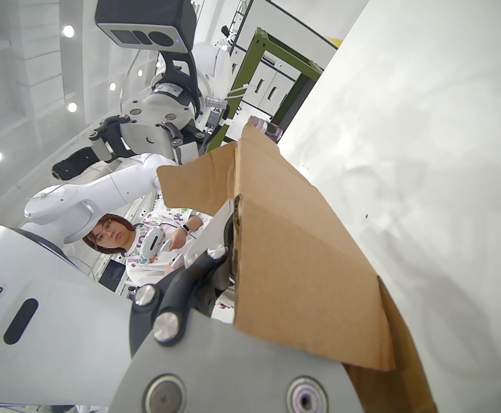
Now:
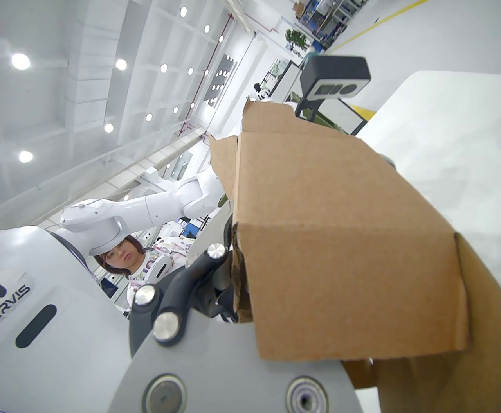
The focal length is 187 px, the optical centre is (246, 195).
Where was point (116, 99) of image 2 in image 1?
[71, 72]
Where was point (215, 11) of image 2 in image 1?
out of view
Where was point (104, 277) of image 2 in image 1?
[109, 259]
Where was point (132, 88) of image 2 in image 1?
[86, 55]
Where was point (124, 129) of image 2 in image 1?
[89, 105]
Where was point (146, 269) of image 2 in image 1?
[139, 244]
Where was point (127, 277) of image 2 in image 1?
[123, 254]
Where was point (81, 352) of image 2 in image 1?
[76, 336]
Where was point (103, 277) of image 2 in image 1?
[109, 259]
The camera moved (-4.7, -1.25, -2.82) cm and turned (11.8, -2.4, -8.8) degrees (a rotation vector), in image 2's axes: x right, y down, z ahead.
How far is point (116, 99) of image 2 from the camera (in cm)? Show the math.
Same point in image 1: (71, 72)
Lens distortion: too large to triangulate
Estimated depth ≈ 423.7 cm
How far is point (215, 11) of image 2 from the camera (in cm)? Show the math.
Same point in image 1: out of view, so can't triangulate
Estimated depth ≈ 463.9 cm
